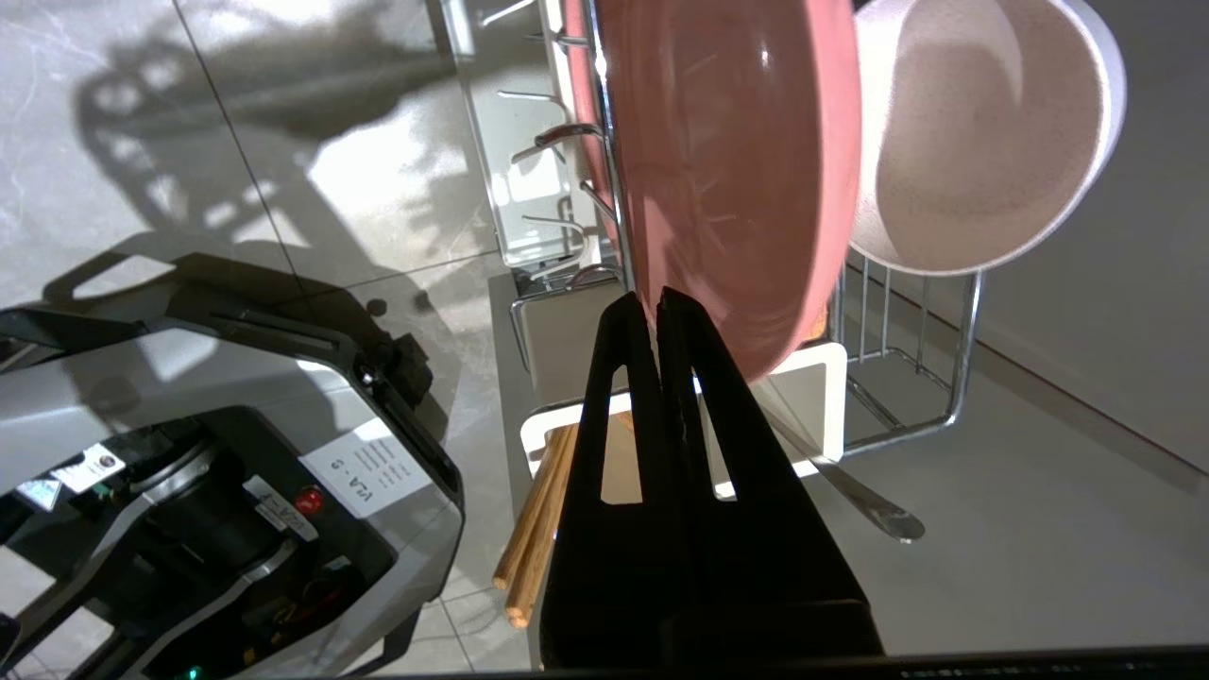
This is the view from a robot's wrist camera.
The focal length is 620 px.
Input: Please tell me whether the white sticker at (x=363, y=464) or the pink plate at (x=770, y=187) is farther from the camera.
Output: The white sticker is further.
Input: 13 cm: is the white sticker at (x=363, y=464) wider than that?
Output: No
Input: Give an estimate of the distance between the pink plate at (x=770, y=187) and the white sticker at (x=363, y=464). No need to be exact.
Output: Roughly 23 in.
